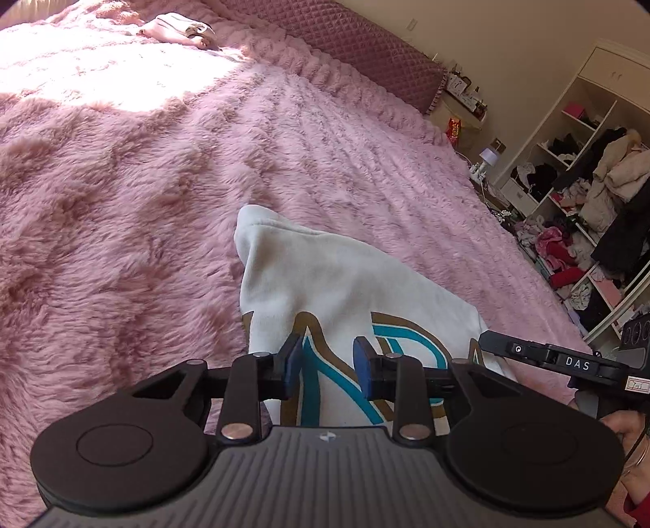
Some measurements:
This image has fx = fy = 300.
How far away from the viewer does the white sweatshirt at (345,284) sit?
The white sweatshirt at (345,284) sits about 202 mm away.
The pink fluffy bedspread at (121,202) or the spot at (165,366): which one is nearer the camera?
That's the spot at (165,366).
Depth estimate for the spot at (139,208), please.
Close to 174 mm.
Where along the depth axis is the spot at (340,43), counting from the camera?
1387 mm from the camera.
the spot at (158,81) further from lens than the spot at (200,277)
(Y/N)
Y.
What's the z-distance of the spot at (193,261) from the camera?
Depth: 175 mm.
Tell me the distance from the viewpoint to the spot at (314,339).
162 mm, roughly.
